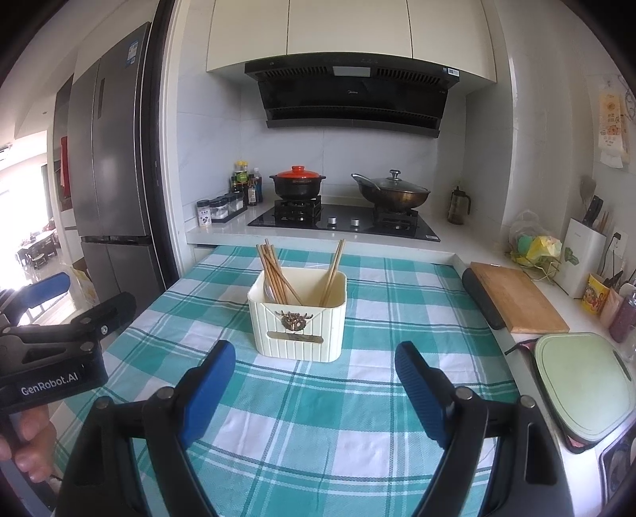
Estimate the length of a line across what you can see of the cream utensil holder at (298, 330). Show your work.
True span ≈ 15.4 cm
Edge pixels: (249, 309), (344, 317)
Span in the image = sqrt((344 - 249)^2 + (317 - 309)^2) = 95 px
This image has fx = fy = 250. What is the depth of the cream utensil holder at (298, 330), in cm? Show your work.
Depth = focal length * true span / span in the image = 250 * 15.4 / 95 = 40.5 cm
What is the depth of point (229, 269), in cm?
74.5
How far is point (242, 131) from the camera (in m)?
1.199
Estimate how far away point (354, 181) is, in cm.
124.9
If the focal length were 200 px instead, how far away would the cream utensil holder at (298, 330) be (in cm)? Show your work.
Depth = focal length * true span / span in the image = 200 * 15.4 / 95 = 32.4 cm
